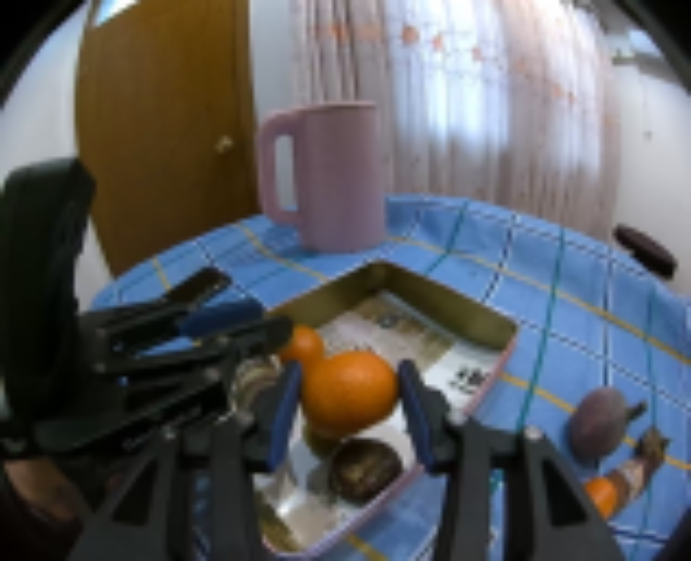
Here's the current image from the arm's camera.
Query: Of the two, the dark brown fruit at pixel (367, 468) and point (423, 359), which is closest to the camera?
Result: Going with the dark brown fruit at pixel (367, 468).
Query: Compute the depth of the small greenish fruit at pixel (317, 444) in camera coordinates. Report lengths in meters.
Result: The depth is 0.137 meters.
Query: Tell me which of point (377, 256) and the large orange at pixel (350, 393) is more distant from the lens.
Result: The more distant is point (377, 256).
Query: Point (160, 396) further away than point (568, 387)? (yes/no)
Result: No
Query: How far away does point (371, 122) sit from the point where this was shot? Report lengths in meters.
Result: I'd estimate 0.292 meters.
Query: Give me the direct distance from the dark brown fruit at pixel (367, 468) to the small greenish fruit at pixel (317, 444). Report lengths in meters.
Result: approx 0.040 meters
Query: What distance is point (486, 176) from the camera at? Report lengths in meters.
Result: 1.014 meters, roughly.
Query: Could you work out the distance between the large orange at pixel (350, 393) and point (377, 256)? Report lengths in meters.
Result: Just about 0.272 meters.
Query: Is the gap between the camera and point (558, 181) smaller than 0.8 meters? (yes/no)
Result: No
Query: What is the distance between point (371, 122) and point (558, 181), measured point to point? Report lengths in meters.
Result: roughly 1.505 meters
